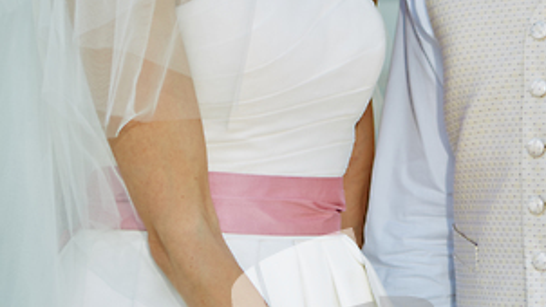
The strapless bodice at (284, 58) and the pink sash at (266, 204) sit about fifteen centimetres from each other.
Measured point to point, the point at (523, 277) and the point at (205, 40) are thirty-nine centimetres apart.
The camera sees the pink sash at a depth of one hundred sixty-five centimetres.
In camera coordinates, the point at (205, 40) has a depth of one hundred fifty-five centimetres.
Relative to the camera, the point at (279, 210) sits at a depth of one hundred sixty-six centimetres.
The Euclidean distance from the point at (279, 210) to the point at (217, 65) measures seventeen centimetres.
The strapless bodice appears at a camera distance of one hundred sixty-one centimetres.
